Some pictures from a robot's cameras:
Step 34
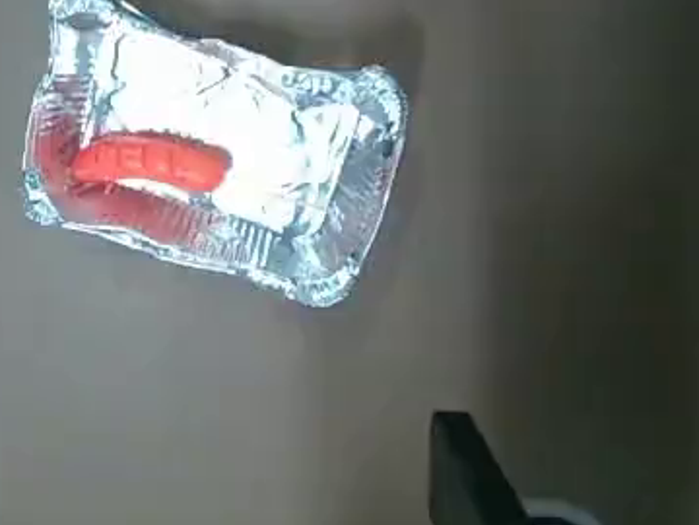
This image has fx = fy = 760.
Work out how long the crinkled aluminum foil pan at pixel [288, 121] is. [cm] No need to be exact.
23 cm
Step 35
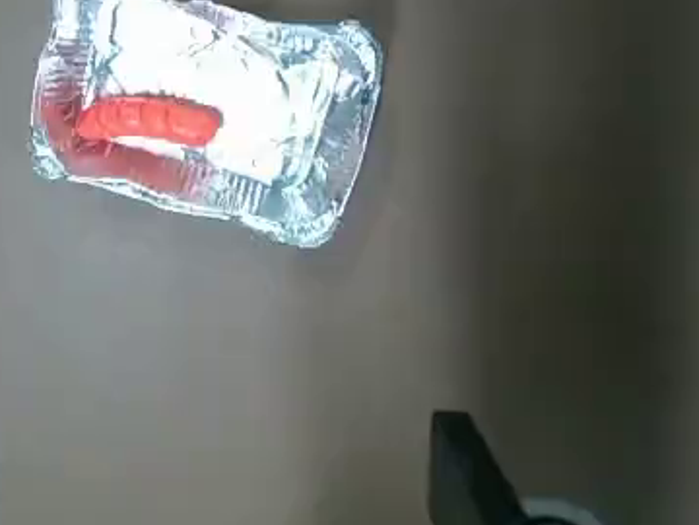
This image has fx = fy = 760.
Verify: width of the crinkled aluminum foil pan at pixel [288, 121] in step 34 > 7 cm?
yes
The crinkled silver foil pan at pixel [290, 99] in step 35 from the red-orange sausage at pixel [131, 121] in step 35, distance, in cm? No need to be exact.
11 cm
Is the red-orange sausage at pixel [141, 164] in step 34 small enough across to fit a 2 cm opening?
no
